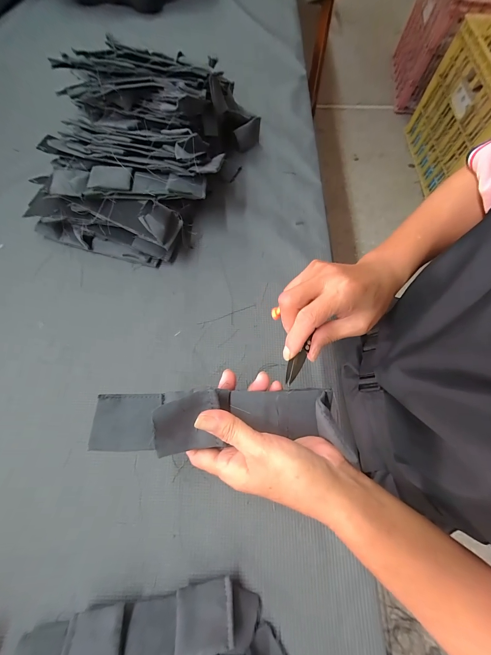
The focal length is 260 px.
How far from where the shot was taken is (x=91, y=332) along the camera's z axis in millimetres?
356

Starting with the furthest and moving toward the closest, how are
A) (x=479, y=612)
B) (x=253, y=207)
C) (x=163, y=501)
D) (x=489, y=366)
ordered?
1. (x=253, y=207)
2. (x=163, y=501)
3. (x=479, y=612)
4. (x=489, y=366)

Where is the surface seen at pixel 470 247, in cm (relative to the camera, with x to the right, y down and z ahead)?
(16.1, -5.7, 18.9)

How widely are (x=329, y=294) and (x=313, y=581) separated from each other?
0.304 m

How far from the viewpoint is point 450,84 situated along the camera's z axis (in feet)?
4.106

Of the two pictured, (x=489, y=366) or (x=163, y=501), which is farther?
(x=163, y=501)

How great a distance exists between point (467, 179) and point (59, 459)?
0.535m

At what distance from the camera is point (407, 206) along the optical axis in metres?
1.444

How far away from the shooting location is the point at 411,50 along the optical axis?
1450 mm

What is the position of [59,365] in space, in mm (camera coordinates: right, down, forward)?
(-240, 49, 340)

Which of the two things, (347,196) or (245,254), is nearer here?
(245,254)

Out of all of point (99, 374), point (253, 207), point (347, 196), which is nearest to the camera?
point (99, 374)

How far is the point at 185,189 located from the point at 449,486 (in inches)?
15.91

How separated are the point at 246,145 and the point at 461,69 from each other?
147.1cm

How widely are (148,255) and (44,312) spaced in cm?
15.7

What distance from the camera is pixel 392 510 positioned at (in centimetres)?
18.3

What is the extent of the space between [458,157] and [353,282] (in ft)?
5.270

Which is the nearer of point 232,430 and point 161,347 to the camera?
point 232,430

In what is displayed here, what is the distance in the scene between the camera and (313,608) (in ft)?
0.882

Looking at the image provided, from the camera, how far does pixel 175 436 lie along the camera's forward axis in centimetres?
20.0

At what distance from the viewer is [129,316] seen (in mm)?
364

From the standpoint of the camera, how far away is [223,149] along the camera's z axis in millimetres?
439

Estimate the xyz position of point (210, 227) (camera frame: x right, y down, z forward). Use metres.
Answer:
(-0.056, -0.157, 0.416)
